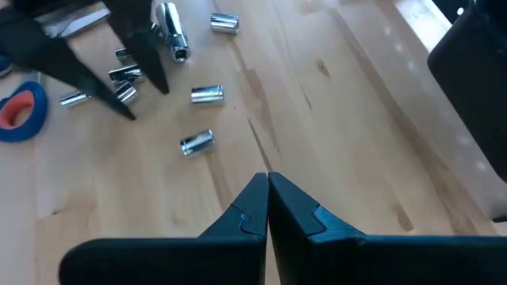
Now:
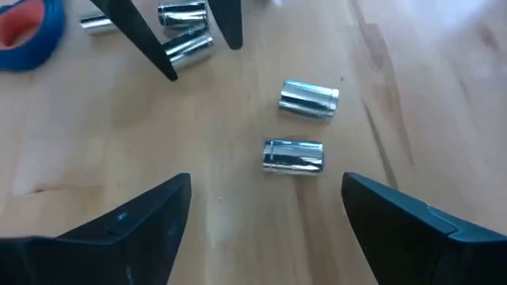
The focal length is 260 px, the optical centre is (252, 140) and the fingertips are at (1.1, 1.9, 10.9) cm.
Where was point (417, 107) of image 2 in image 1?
[281, 119]
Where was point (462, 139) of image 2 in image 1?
[309, 137]
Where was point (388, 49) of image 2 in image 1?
[262, 84]
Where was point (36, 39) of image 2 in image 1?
[31, 117]
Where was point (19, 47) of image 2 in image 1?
[21, 126]
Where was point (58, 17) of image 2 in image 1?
[43, 101]
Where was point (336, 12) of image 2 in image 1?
[228, 63]
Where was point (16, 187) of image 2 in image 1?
[39, 212]
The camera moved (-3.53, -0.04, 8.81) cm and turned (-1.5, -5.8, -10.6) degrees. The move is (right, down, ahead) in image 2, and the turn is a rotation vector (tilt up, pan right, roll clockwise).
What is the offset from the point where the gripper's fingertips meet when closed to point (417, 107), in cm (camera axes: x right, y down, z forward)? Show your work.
Same point in image 1: (281, 119)
Lens distortion: small
Corrected for the turn = (281, 119) rotated by (1.5, 5.8, 10.6) degrees = (312, 120)
Shift in x = 312 - 417 = -105 px
Pixels from centre = 312 - 252 = 60 px
Depth = (focal length * move right - pixels from centre * move ahead) / shift = (260 * (-3.53) - 60 * 8.81) / (-105) = (-917.8 - 528.6) / (-105) = -1446.4 / (-105) = 13.8 cm
Right of the camera = (x - centre x) * depth / focal length = (417 - 252) * 13.8 / 260 = 8.8 cm
Down from the camera = (y - centre y) * depth / focal length = (107 - 140) * 13.8 / 260 = -1.8 cm
Offset = (right, down, depth) - fingertips = (8.8, -1.8, 13.8) - (1.1, 1.9, 10.9) = (7.7, -3.7, 2.9) cm
Is that point where the fingertips would close? no
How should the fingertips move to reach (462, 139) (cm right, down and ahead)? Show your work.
Same point in image 1: (309, 137)
Lens distortion: small
Corrected for the turn = (309, 137) rotated by (1.5, 5.8, 10.6) degrees = (337, 143)
Shift in x = 337 - 462 = -125 px
Pixels from centre = 337 - 252 = 85 px
Depth = (focal length * move right - pixels from centre * move ahead) / shift = (260 * (-3.53) - 85 * 8.81) / (-125) = (-917.8 - 748.85) / (-125) = -1666.65 / (-125) = 13.3 cm
Right of the camera = (x - centre x) * depth / focal length = (462 - 252) * 13.3 / 260 = 10.7 cm
Down from the camera = (y - centre y) * depth / focal length = (139 - 140) * 13.3 / 260 = -0.1 cm
Offset = (right, down, depth) - fingertips = (10.7, -0.1, 13.3) - (1.1, 1.9, 10.9) = (9.6, -2.0, 2.4) cm
Is that point where the fingertips would close? no
